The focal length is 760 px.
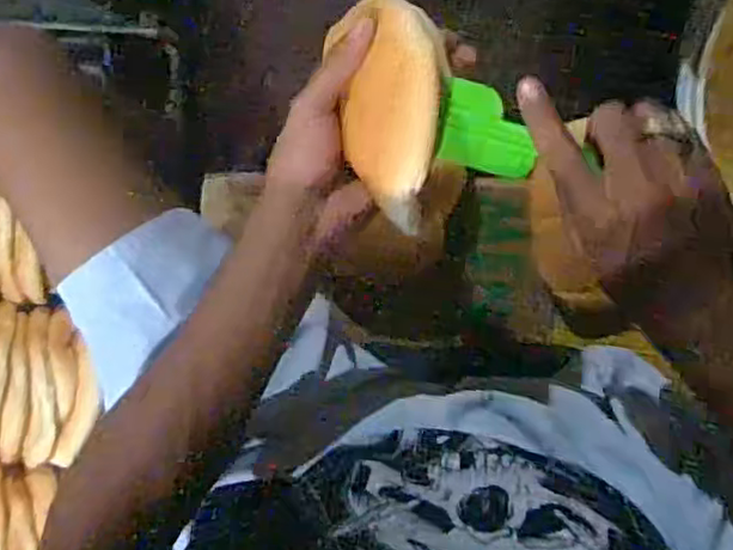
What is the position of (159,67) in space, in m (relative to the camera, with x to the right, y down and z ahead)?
(-0.228, -0.228, 0.817)

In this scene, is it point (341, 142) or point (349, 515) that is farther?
point (341, 142)

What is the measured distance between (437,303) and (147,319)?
264 millimetres

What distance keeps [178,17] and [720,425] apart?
25.37 inches

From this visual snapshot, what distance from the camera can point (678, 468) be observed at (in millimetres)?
541

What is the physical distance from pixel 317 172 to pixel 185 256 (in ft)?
0.470

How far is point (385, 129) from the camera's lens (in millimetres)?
439

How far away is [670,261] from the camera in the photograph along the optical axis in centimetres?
61.8

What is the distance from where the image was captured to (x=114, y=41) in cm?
78.5

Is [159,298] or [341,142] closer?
[341,142]

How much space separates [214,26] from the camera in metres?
0.823

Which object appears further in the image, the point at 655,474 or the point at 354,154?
the point at 655,474

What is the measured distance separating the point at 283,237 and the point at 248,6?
464 millimetres

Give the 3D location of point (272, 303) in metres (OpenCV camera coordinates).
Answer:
(-0.058, 0.016, 0.463)

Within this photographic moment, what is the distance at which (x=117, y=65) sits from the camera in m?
0.796

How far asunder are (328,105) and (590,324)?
32.2 centimetres

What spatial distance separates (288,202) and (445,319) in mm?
268

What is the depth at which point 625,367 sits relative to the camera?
2.109 feet

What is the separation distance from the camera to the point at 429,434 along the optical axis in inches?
19.34

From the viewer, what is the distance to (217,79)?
33.08 inches

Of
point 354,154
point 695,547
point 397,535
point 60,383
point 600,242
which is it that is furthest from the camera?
point 60,383

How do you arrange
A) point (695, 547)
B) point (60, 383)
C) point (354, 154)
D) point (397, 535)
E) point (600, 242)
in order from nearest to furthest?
point (397, 535) < point (354, 154) < point (695, 547) < point (600, 242) < point (60, 383)

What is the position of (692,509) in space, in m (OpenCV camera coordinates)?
(0.214, 0.154, 0.524)
